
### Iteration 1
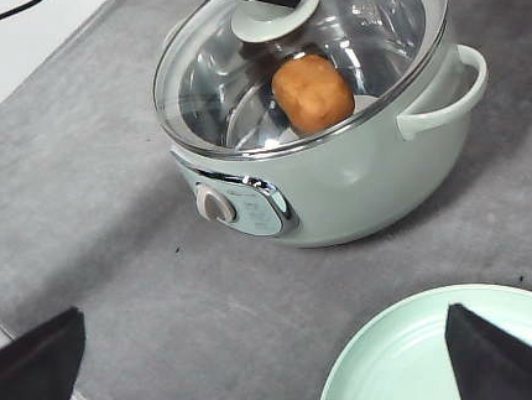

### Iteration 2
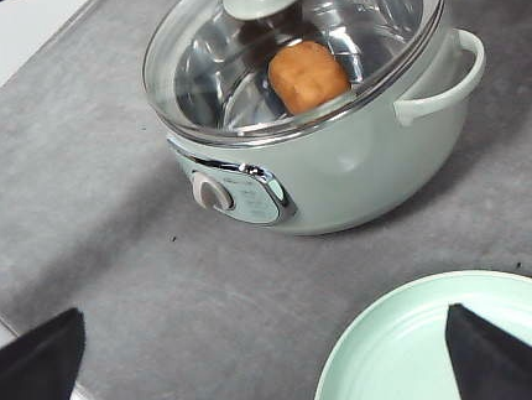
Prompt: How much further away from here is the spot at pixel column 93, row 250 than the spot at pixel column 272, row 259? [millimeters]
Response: 91 mm.

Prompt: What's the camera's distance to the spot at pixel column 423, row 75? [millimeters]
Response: 369 mm.

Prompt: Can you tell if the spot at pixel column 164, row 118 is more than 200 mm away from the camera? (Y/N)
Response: Y.

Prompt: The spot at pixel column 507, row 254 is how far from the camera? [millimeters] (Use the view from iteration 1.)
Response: 410 mm.

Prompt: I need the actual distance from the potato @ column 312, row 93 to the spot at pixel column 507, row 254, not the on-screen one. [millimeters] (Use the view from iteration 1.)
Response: 191 mm.

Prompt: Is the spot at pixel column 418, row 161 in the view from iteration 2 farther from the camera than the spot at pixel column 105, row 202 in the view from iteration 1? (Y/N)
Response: N.

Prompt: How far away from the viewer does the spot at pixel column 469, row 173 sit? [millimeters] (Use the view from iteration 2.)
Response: 453 mm.

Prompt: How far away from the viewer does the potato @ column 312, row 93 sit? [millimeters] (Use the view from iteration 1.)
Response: 450 mm.

